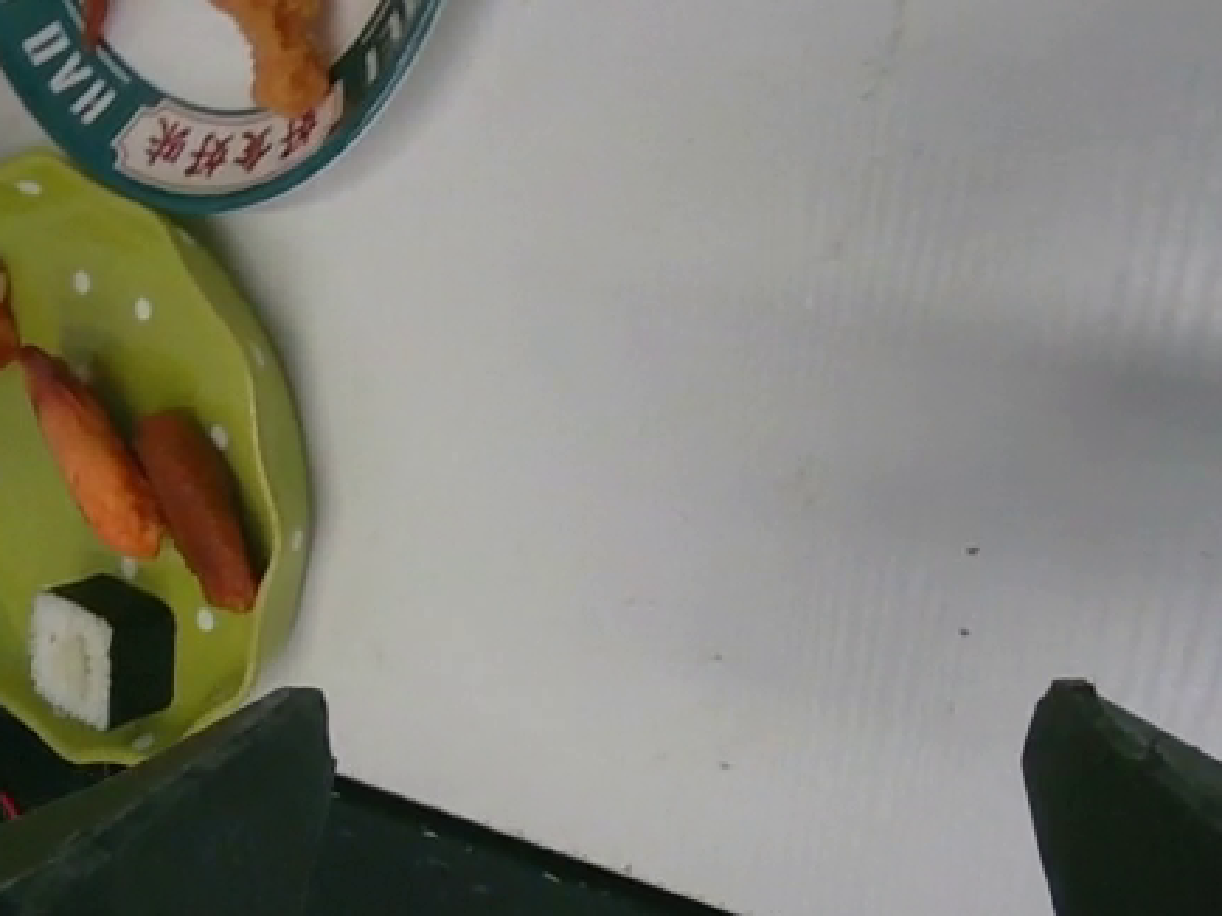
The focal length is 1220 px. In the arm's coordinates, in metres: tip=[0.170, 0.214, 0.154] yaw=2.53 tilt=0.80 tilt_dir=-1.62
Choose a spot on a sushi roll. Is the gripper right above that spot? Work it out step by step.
Sushi roll: at (96, 627)
Where the gripper would land: (990, 518)
Offset right in the image ≈ -0.268 m
Offset up in the image ≈ -0.053 m
Image right, in the arm's axes = (cos(yaw), sin(yaw)) = (cos(2.53), sin(2.53)) = (-0.819, 0.574)
Image up, in the arm's axes = (-sin(yaw), cos(yaw)) = (-0.574, -0.819)
Move = offset right * image right + offset up * image up = -0.268 * (-0.819, 0.574) + (-0.053) * (-0.574, -0.819) = (0.250, -0.110) m
Goal = tip + move = (0.170, 0.214) + (0.250, -0.110) = (0.420, 0.104) m
Length of the move = sqrt(0.250^2 + (-0.110)^2) = 0.273 m
Lined up (within 0.02 m)? 0.273 >= 0.02, so no
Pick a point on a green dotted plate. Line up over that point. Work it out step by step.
Green dotted plate: at (130, 304)
Where the gripper would land: (990, 518)
Offset right in the image ≈ -0.267 m
Offset up in the image ≈ 0.045 m
Image right, in the arm's axes = (cos(yaw), sin(yaw)) = (cos(2.53), sin(2.53)) = (-0.819, 0.574)
Image up, in the arm's axes = (-sin(yaw), cos(yaw)) = (-0.574, -0.819)
Move = offset right * image right + offset up * image up = -0.267 * (-0.819, 0.574) + 0.045 * (-0.574, -0.819) = (0.193, -0.190) m
Goal = tip + move = (0.170, 0.214) + (0.193, -0.190) = (0.363, 0.024) m
Length of the move = sqrt(0.193^2 + (-0.190)^2) = 0.271 m
Lined up already (within 0.02 m)? 0.271 >= 0.02, so no
